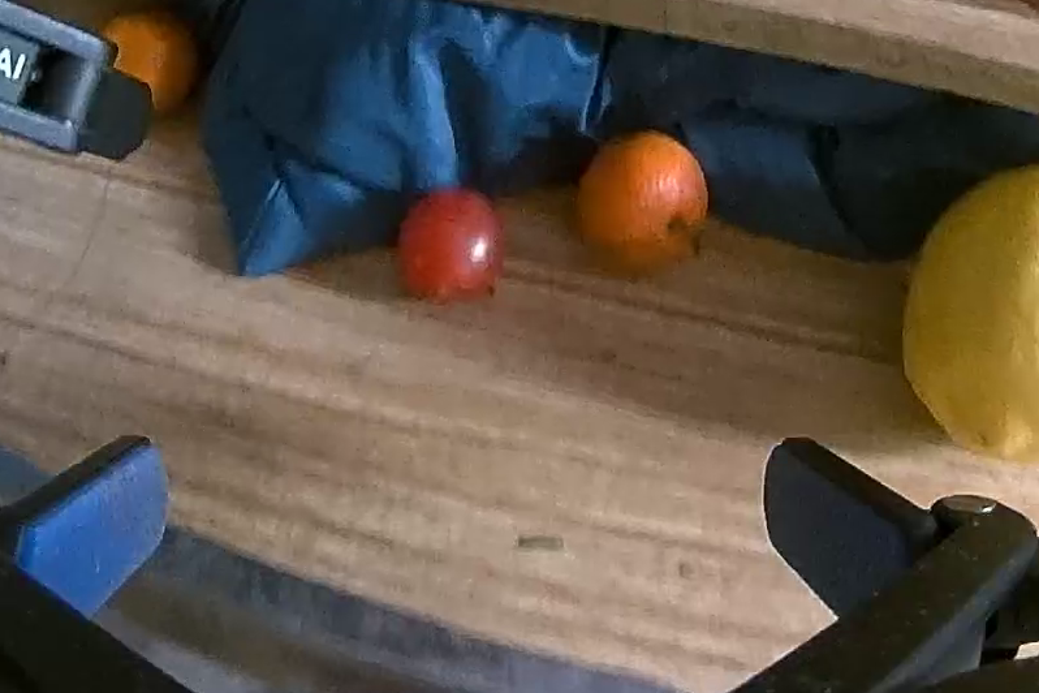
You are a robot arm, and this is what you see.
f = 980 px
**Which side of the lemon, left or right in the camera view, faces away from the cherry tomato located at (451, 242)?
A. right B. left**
A.

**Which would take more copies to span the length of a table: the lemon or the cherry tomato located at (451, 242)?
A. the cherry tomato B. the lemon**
A.

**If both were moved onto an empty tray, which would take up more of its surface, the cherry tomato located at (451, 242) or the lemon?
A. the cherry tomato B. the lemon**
B.

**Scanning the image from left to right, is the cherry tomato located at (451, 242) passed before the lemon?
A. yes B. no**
A.

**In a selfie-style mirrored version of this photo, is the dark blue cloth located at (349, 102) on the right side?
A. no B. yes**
B.

